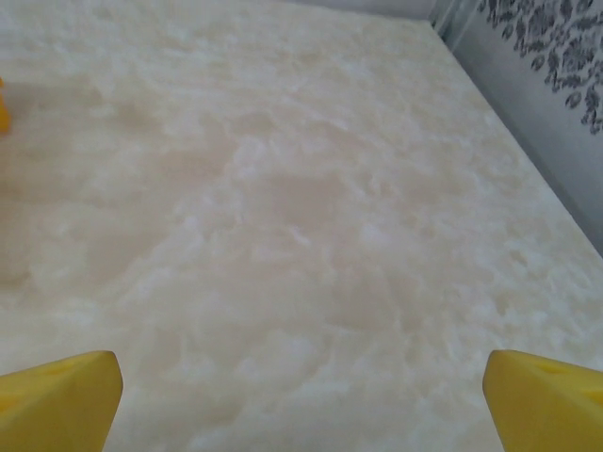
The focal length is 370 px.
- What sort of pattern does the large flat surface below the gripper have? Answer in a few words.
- cream and beige marbling
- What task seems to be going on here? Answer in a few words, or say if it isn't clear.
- not clear from this photo
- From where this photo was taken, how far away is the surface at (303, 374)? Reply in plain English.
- It's roughly 7.1 in from the lens.
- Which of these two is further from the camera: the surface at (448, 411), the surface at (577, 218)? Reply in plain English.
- The surface at (577, 218) is farther.
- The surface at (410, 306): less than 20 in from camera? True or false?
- true
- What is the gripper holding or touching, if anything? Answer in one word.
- nothing
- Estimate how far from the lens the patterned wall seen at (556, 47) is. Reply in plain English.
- It's about 13.6 in away.
